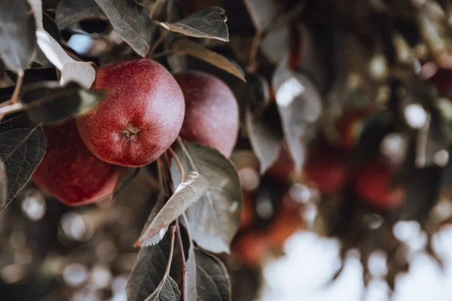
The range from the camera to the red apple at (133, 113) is 17.4 inches.
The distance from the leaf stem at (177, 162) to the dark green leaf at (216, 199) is 2.1 inches.
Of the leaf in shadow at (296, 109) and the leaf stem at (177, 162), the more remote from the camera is the leaf in shadow.
